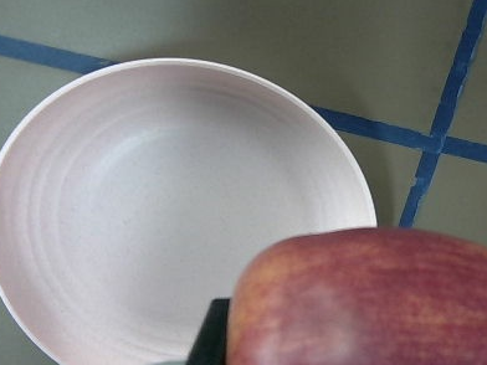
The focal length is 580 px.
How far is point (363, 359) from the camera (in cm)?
11.0
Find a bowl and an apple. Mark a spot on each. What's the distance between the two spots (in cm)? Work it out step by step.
Bowl: at (141, 185), depth ≈ 30.8 cm
Apple: at (384, 354), depth ≈ 11.1 cm
Gap in the image plane ≈ 11.5 cm
Depth gap = 30.8 − 11.1 = 19.7 cm
Total distance = √(gap in the image plane² + depth gap²) = √(11.5² + 19.7²) = 22.8 cm
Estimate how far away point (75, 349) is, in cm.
32.1
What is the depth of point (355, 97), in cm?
30.3
